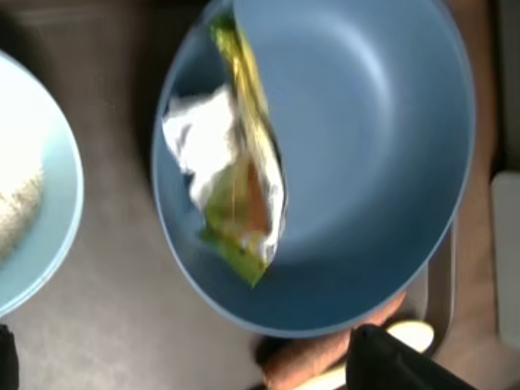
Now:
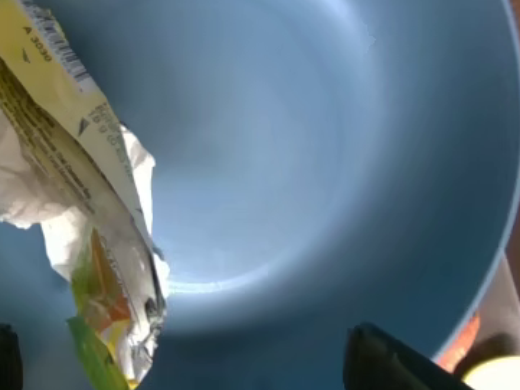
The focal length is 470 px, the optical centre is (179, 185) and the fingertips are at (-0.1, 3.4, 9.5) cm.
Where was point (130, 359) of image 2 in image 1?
[265, 251]
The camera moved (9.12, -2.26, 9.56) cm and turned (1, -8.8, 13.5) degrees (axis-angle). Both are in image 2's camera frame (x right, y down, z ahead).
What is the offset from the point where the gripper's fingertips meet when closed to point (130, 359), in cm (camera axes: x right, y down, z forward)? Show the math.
In image 1: (265, 251)
Lens distortion: small
Without the rotation = (265, 251) rotated by (-1, 8.8, -13.5) degrees = (357, 231)
Shift in x = 357 - 130 = 227 px
Pixels from centre = 357 - 179 = 178 px
Depth = (focal length * move right - pixels from centre * move ahead) / shift = (470 * 9.12 - 178 * 9.56) / 227 = (4286.4 - 1701.68) / 227 = 2584.72 / 227 = 11.4 cm
Right of the camera = (x - centre x) * depth / focal length = (130 - 179) * 11.4 / 470 = -1.2 cm
Down from the camera = (y - centre y) * depth / focal length = (359 - 185) * 11.4 / 470 = 4.2 cm
From the fingertips = (right, down, depth) - fingertips = (-1.2, 4.2, 11.4) - (-0.1, 3.4, 9.5) = (-1.1, 0.8, 1.9) cm
Is that point where the fingertips would close? maybe
